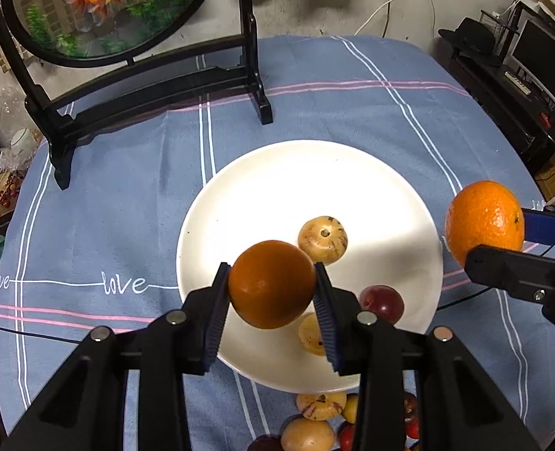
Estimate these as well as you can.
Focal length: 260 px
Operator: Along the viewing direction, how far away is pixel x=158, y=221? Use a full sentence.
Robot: The z-distance from the camera to pixel x=158, y=221 is 11 inches.
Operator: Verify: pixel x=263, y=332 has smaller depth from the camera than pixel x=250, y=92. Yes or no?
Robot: Yes
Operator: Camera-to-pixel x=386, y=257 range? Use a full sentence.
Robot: Pixel x=386, y=257 appears at a camera distance of 10 inches.
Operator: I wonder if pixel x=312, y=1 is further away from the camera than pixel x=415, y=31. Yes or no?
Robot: No
